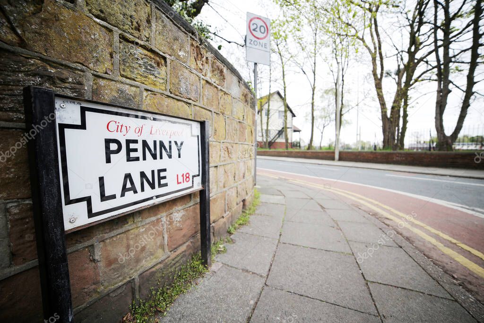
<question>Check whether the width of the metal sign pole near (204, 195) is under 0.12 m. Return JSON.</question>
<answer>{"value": true}</answer>
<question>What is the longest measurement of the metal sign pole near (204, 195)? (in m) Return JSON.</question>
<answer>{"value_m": 1.0}</answer>
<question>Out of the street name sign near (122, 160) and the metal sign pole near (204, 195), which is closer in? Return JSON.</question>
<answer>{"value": "street name sign"}</answer>
